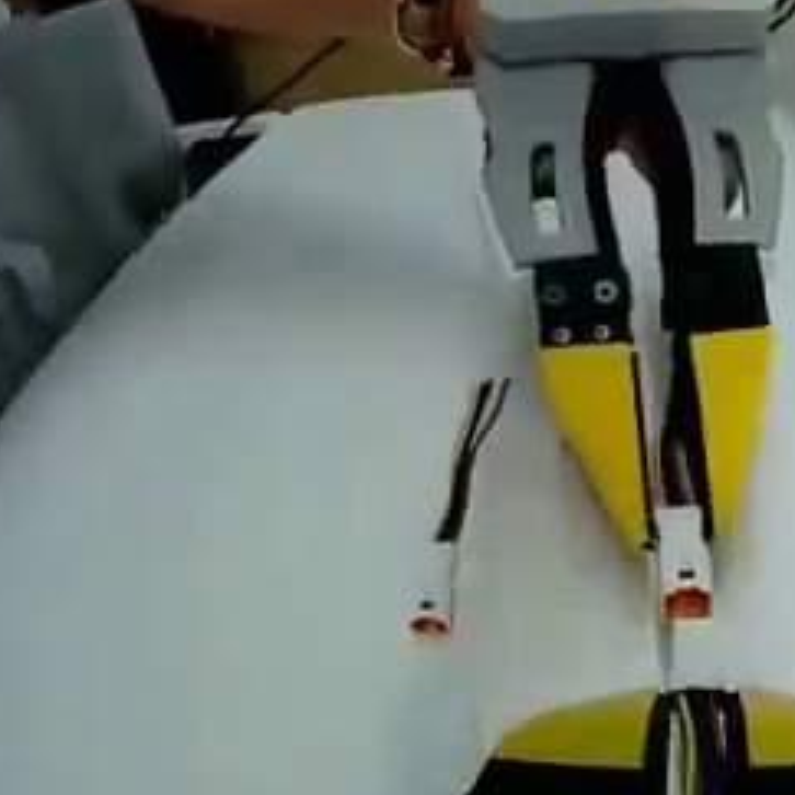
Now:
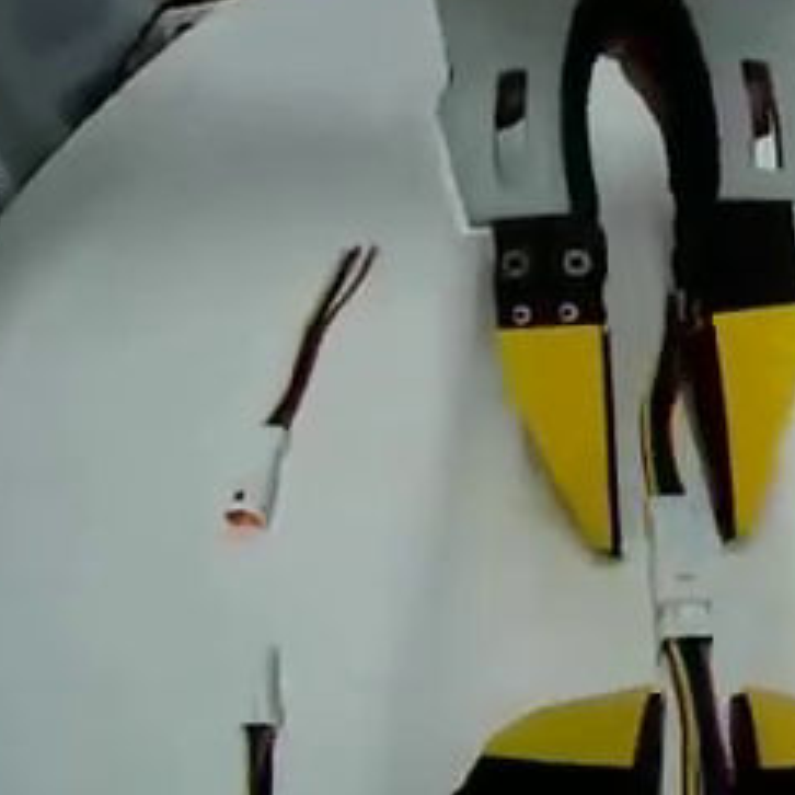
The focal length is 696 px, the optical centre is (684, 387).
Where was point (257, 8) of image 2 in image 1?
[318, 121]
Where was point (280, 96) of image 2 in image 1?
[362, 212]
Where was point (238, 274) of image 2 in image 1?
[357, 375]
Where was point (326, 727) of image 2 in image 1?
out of view
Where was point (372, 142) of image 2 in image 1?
[466, 261]
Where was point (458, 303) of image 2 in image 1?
hidden
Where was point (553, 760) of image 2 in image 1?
on the gripper
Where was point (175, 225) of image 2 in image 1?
[279, 326]
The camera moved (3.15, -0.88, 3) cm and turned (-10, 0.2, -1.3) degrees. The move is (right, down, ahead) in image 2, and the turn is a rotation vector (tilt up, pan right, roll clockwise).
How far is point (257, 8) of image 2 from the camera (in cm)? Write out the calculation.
In image 1: (318, 121)
Lens distortion: too large to triangulate
Depth ~ 39.6 cm
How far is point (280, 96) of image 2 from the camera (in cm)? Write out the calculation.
In image 1: (362, 212)
Lens distortion: too large to triangulate
Depth ~ 28.5 cm
